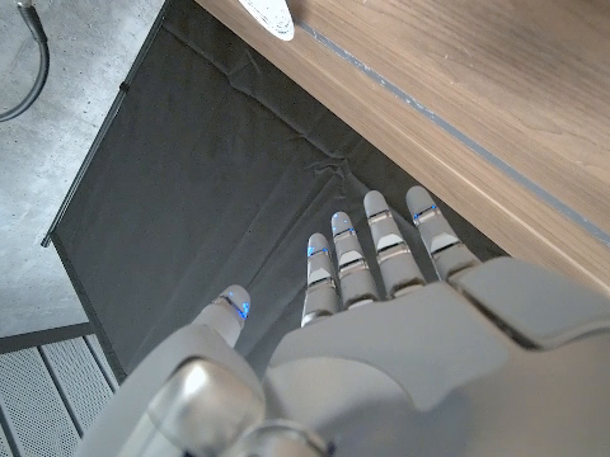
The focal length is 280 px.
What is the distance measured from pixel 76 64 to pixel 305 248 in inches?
35.83

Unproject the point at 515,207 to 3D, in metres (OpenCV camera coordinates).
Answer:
(0.251, -0.023, 0.327)

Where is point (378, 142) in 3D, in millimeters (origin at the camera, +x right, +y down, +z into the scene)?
(141, -150, 539)

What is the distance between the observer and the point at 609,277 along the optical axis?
28.8 cm

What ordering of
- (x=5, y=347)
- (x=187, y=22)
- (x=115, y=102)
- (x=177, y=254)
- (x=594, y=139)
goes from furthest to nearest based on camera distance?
(x=5, y=347) > (x=115, y=102) > (x=187, y=22) > (x=177, y=254) > (x=594, y=139)

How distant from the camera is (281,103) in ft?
2.265

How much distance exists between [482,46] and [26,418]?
1.828 m

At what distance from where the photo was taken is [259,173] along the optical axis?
0.690 m

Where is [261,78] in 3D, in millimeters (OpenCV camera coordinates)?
(-109, -348, 727)

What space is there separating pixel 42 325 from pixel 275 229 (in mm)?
1530

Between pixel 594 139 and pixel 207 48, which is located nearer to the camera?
pixel 594 139

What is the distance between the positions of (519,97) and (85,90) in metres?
1.202

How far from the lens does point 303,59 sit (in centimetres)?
49.0

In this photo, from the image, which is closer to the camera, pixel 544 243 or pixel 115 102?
pixel 544 243

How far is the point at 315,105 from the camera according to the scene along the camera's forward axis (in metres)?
0.648

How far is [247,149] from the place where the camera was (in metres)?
0.716

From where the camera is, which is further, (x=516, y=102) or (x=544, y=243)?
(x=544, y=243)

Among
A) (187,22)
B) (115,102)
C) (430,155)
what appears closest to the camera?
(430,155)

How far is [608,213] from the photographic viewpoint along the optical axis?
0.215 m

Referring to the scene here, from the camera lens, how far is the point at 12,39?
2.618 feet

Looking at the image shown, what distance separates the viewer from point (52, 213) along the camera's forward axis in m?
1.135

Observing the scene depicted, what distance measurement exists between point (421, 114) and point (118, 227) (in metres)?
0.909

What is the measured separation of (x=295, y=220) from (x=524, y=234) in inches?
16.25
